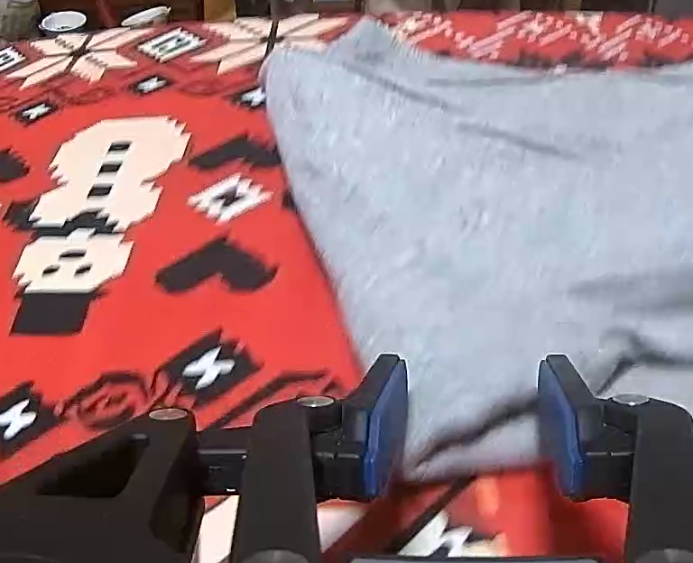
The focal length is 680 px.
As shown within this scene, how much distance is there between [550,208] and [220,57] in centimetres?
23.3

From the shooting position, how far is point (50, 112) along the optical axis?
343 mm

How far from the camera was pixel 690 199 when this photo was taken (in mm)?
244

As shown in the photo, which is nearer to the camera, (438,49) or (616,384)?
(616,384)

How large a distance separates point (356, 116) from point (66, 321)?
138mm

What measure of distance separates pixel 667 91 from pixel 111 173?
27.8 cm

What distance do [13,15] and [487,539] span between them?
182.7 centimetres

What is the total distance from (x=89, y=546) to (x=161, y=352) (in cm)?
15.8

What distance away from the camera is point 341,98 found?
0.270 m

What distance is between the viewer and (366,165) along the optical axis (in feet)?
0.813

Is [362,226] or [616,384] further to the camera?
[362,226]

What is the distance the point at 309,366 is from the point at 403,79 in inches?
6.49

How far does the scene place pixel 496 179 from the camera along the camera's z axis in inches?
9.66

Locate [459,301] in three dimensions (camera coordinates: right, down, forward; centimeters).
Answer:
(3.5, 0.6, 20.8)

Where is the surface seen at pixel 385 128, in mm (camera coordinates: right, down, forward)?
(15, -60, 260)

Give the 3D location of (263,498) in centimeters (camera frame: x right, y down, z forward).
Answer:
(-1.1, 2.6, 7.8)

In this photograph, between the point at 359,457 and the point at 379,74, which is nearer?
the point at 359,457

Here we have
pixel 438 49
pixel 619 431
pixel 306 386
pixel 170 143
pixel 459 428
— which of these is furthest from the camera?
pixel 438 49

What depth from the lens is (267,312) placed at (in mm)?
230

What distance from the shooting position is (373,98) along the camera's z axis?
0.271 meters

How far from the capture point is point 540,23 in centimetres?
40.5

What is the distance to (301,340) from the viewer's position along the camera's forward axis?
220 millimetres

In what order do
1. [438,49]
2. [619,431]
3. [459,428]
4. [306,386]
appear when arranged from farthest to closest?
[438,49], [306,386], [459,428], [619,431]
